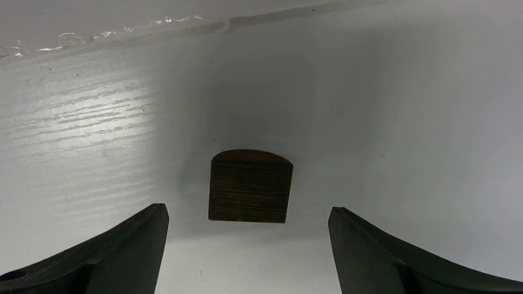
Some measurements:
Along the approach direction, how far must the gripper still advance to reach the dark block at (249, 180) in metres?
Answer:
0.013
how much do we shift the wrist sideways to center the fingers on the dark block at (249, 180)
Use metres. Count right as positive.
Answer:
0.002
